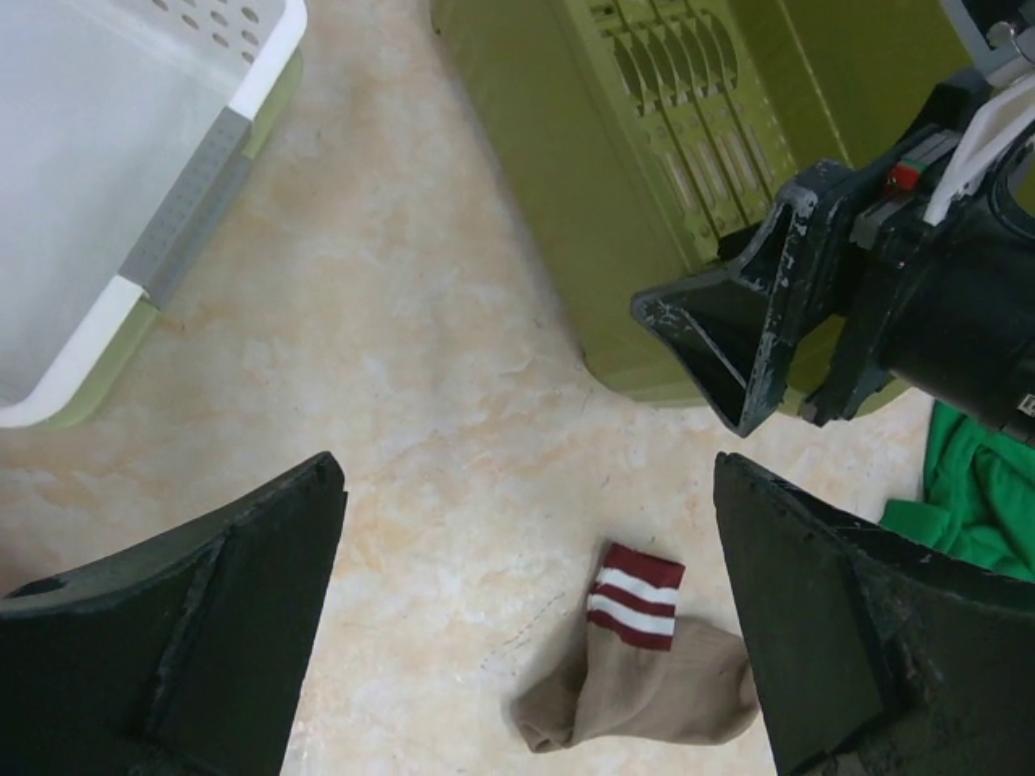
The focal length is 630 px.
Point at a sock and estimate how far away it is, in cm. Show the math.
Pixel: (649, 671)
Opposite edges: (627, 548), (636, 737)
Size in pixels = sqrt((636 - 627)**2 + (737 - 548)**2) = 189 px
True size ~ 12.2 cm
Depth = focal length * true size / size in pixels = 630 * 12.2 / 189 = 40.7 cm
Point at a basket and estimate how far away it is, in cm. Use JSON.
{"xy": [141, 104], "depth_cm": 34.2}
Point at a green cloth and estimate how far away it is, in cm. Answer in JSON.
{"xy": [975, 516], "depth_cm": 54.7}
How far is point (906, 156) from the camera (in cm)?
17.1
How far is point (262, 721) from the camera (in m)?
0.104
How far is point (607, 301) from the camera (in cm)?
35.2
